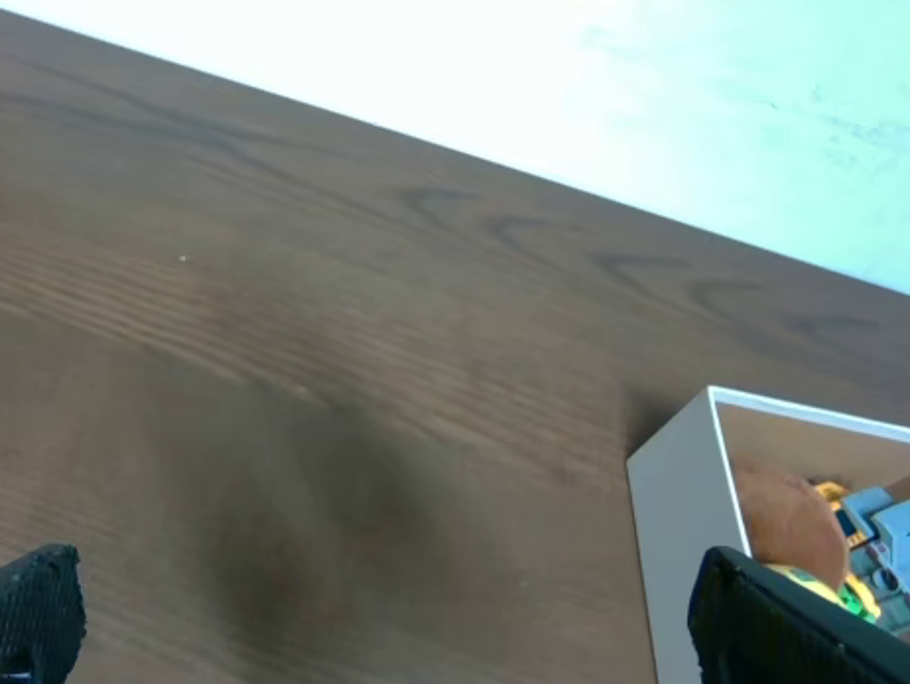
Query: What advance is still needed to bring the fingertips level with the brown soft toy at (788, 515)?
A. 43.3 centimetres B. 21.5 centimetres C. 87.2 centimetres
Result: B
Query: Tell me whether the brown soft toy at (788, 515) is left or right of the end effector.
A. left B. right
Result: B
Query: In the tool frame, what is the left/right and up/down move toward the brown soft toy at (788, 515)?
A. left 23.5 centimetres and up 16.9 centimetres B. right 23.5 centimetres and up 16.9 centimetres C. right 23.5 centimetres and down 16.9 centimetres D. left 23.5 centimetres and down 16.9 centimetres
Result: C
